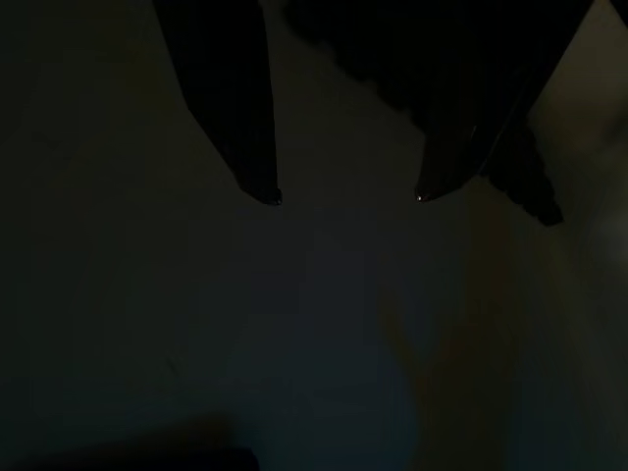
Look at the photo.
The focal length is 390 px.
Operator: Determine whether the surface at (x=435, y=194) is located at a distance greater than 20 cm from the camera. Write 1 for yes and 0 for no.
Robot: 0
